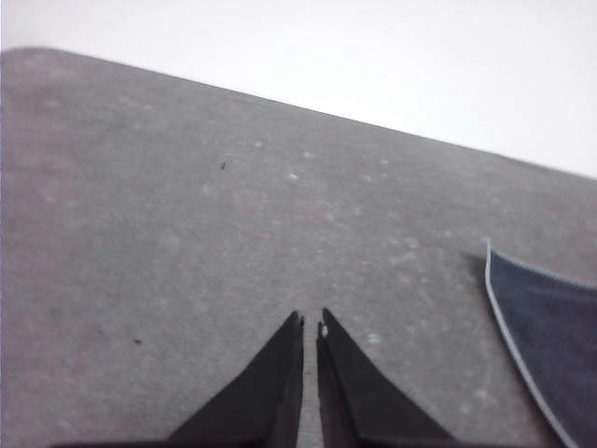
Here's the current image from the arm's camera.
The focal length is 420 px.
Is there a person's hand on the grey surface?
No, there isn't.
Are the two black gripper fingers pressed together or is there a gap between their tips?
There is a narrow gap between the fingertips.
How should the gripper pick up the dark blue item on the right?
Grasp it gently by its edge.
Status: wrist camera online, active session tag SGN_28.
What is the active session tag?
SGN_28
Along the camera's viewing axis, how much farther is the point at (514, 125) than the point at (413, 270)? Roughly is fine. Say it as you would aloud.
thirteen inches
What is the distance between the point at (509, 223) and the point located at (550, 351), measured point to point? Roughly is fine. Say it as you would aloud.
nine inches
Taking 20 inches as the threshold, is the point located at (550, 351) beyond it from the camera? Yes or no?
no
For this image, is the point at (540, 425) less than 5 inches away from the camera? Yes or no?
no
